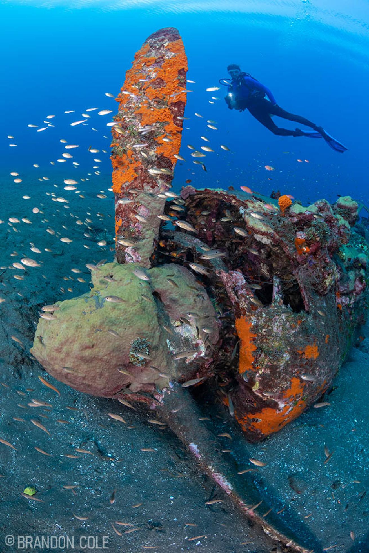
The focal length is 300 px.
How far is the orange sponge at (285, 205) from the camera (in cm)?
504.3
